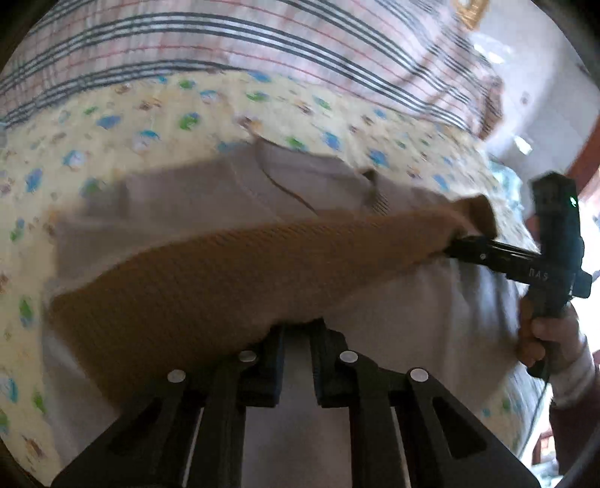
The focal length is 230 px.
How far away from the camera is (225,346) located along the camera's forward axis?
83 millimetres

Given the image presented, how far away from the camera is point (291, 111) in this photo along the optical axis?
24.9cm

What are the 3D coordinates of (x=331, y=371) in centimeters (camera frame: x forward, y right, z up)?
(7.4, 1.3, -4.1)

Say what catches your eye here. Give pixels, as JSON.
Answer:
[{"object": "plaid blanket", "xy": [225, 41]}]

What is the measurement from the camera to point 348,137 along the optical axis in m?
0.289

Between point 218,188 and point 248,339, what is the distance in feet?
0.394

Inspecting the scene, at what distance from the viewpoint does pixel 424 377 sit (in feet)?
0.201

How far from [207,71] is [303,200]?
24.5 centimetres

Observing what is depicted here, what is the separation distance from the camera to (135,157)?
0.158 m

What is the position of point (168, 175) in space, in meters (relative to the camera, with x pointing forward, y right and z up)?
(0.154, -0.098, 0.060)

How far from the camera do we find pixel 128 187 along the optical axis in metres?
0.130

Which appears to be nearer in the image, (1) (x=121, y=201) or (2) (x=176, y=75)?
(1) (x=121, y=201)

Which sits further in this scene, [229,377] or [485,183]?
[485,183]

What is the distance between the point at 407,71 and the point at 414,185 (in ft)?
0.887

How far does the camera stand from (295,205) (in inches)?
7.30

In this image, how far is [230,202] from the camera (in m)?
0.164

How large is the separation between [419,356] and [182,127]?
0.283m

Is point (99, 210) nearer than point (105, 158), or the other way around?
point (99, 210)
